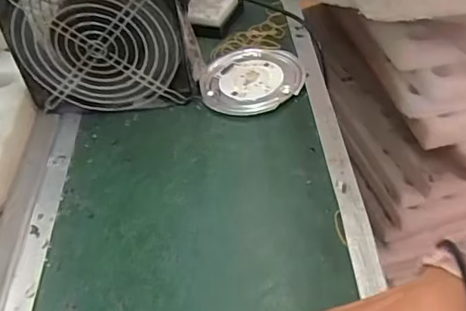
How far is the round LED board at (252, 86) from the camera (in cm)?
52.2
